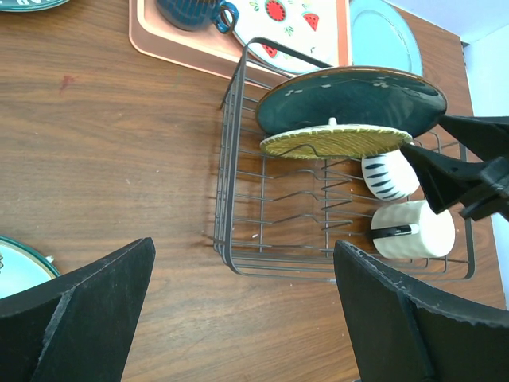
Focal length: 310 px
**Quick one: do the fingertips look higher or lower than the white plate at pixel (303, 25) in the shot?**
Lower.

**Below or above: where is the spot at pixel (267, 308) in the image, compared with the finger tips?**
Below.

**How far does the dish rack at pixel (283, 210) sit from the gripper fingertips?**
0.30 meters.

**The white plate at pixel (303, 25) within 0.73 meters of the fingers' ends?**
Yes.

